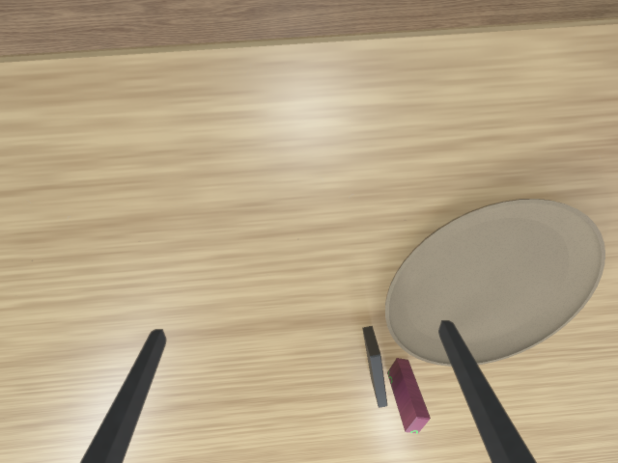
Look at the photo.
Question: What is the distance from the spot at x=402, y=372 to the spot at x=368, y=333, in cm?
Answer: approximately 4.9 cm

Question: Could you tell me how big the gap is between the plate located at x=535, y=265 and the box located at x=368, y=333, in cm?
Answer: approximately 1.1 cm

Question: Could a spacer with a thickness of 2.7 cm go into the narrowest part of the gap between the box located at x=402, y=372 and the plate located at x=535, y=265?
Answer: nope

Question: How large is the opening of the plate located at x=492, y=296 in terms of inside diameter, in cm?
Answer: approximately 14.6 cm

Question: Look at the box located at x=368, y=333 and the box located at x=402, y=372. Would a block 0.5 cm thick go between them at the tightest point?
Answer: yep

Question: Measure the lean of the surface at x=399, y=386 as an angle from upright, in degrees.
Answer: approximately 0°

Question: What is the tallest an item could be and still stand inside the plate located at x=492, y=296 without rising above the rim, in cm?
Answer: approximately 0.9 cm

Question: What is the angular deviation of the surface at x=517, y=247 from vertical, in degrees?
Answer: approximately 90°

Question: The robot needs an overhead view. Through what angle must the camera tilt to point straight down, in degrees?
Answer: approximately 32°

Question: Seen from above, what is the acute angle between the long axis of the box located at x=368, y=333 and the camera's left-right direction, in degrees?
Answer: approximately 79°

